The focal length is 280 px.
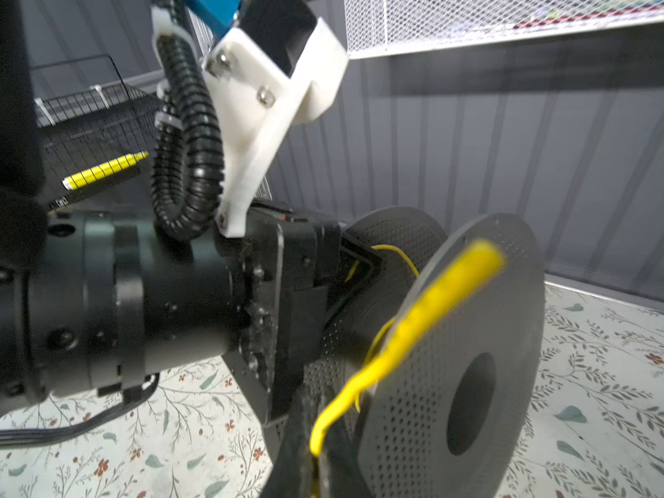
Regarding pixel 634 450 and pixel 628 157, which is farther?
pixel 628 157

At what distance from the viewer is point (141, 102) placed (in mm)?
544

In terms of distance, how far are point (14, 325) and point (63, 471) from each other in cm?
50.4

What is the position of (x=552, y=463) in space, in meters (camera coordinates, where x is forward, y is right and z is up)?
(0.317, 0.235, -0.214)

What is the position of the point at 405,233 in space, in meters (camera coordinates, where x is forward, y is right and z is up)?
(0.197, 0.050, 0.010)

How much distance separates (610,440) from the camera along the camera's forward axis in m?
0.326

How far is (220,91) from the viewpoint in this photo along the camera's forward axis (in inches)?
4.02

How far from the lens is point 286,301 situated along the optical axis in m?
0.084

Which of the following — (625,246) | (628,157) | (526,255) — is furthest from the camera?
(625,246)

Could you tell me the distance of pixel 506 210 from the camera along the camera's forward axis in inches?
19.98

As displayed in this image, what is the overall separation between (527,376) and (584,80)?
0.368 m

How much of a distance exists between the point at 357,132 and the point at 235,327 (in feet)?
1.803

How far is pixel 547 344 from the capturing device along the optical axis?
414 millimetres

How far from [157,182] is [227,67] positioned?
0.046 meters

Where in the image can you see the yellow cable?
(419,319)

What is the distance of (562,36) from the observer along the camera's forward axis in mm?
353

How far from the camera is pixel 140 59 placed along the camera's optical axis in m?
0.531

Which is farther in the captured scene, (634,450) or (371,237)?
(634,450)
